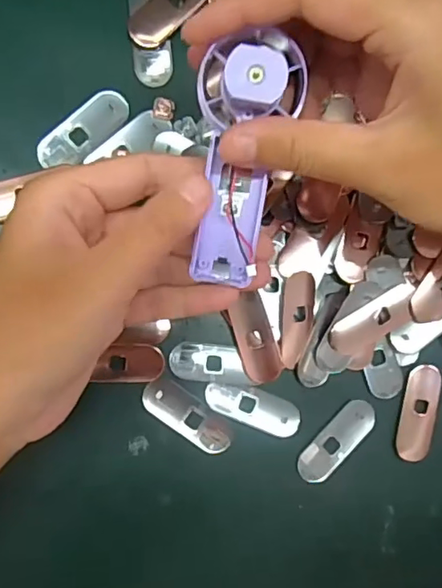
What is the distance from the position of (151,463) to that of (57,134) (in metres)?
0.17

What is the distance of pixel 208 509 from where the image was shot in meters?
0.28

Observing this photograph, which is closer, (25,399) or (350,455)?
(25,399)

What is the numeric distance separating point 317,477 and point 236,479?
0.04 m

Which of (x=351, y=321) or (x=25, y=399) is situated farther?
(x=351, y=321)

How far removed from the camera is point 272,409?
0.28 m

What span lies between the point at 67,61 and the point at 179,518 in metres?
0.23

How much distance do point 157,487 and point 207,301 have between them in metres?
0.10

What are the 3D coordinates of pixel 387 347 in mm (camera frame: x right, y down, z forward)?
(86, 28, 291)

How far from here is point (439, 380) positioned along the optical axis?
295 millimetres

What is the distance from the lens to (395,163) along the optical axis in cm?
18.7

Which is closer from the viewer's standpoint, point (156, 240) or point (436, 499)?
point (156, 240)

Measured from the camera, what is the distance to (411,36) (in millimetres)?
170

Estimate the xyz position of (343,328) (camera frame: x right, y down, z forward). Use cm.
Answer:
(6.2, 1.8, 28.5)

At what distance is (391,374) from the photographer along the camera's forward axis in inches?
11.50

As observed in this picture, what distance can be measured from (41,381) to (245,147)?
0.11 meters

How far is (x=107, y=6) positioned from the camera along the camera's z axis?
0.28 m

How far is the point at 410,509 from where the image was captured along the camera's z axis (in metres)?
0.29

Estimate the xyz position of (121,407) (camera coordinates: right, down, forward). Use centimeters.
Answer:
(-4.8, 5.5, 26.7)

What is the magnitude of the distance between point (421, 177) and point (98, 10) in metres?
0.18

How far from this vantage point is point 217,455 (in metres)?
0.28
